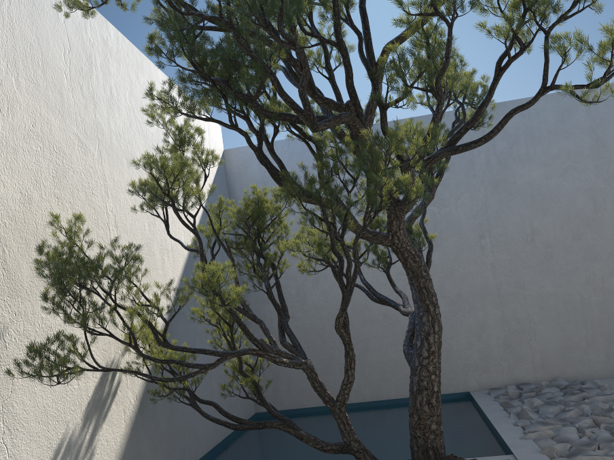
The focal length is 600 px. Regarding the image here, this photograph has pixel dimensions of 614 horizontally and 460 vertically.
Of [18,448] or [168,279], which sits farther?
[168,279]

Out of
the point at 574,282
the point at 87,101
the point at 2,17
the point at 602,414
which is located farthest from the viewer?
the point at 574,282

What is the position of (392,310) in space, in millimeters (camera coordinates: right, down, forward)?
(847, 800, 5930)

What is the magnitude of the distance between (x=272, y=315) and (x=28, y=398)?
146 inches

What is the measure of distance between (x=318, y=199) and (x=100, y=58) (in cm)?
201

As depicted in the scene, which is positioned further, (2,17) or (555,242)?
(555,242)

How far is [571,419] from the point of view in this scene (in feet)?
13.3

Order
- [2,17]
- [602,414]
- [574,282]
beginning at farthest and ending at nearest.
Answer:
[574,282] → [602,414] → [2,17]

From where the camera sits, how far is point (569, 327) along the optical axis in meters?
5.66

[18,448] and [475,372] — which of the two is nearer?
[18,448]

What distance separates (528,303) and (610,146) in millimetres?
1666

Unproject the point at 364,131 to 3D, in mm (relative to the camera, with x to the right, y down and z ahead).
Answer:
(215, -365, 2295)

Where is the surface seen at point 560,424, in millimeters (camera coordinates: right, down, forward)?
(1719, 1316, 3980)

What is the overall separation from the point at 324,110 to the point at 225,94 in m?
0.79

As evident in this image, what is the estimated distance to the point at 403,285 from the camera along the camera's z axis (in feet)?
19.5

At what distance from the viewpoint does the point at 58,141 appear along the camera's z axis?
123 inches

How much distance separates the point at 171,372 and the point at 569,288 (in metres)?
4.06

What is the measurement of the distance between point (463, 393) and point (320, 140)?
3.89 m

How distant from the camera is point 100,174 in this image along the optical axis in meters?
3.52

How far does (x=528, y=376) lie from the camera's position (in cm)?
567

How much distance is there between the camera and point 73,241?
2442mm

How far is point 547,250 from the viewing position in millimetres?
5769

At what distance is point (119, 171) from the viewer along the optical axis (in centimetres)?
377
